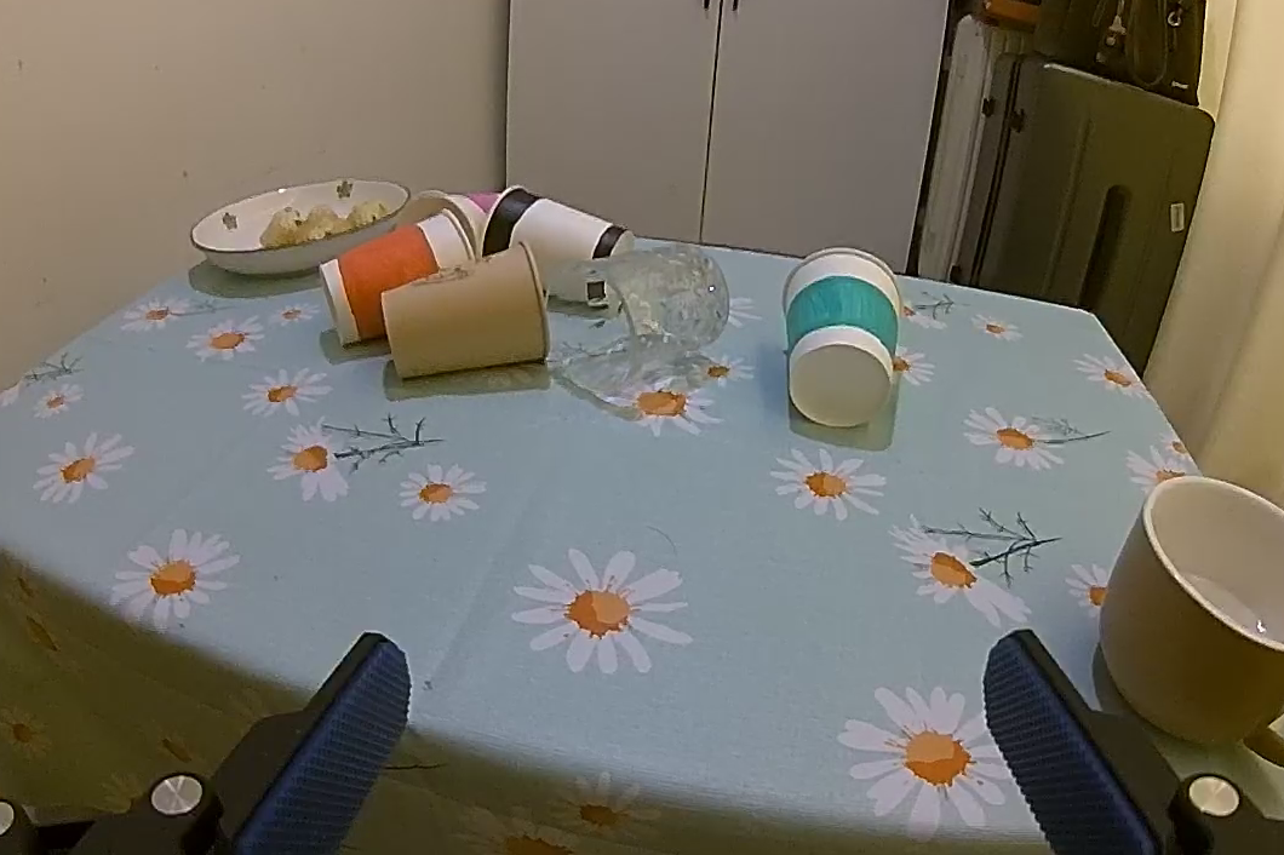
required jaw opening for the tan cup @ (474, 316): 2.2 inches.
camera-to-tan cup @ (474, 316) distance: 15.3 inches.
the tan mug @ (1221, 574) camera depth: 10.2 inches.
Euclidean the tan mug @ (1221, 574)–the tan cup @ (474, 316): 15.4 inches.
